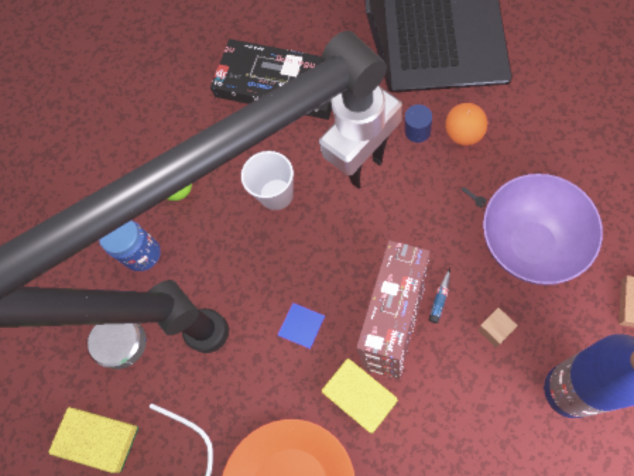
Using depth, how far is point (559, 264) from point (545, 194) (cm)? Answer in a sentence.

The distance separating point (559, 264) and point (545, 194) is roughly 12.4 centimeters.

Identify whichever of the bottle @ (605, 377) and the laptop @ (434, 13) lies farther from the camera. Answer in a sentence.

Of the bottle @ (605, 377) and the laptop @ (434, 13), the one sitting further away is the laptop.

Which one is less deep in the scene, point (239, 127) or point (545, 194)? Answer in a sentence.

From the camera's viewpoint, the closer of point (239, 127) and point (545, 194) is point (239, 127).

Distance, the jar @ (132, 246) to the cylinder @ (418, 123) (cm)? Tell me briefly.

Straight-line distance, the jar @ (132, 246) to the cylinder @ (418, 123): 52.2 centimeters.

